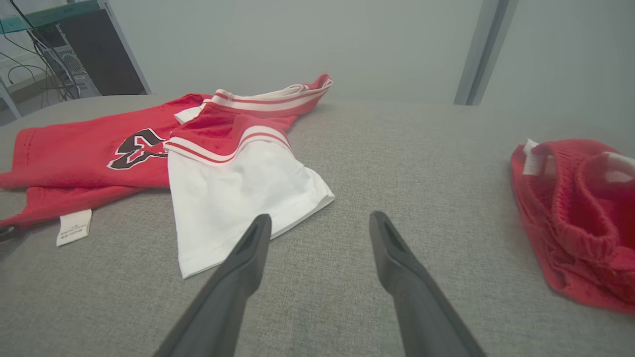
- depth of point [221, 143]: 24.2 cm.
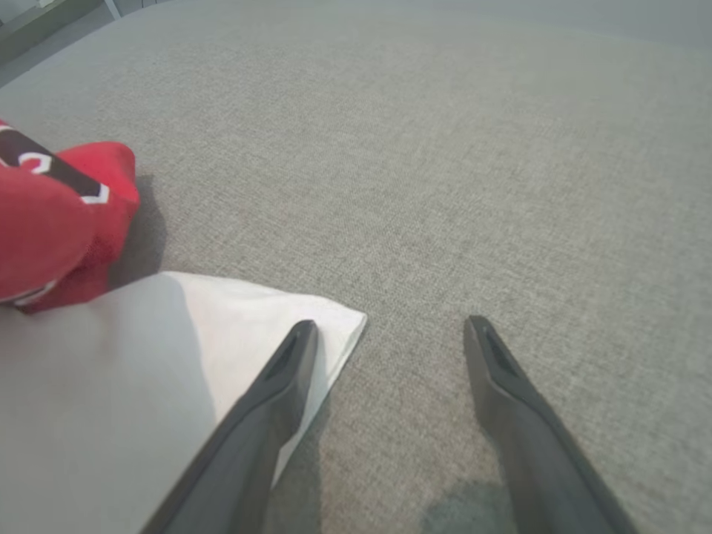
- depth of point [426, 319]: 10.5 cm.
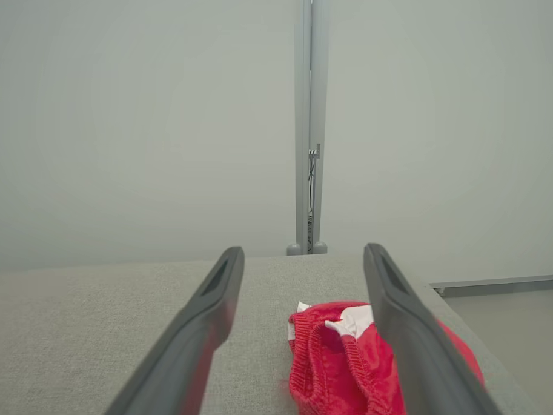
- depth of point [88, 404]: 25.8 cm.
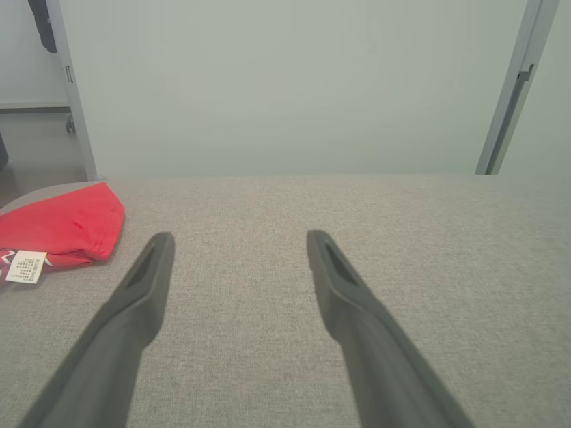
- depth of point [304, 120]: 77.3 cm.
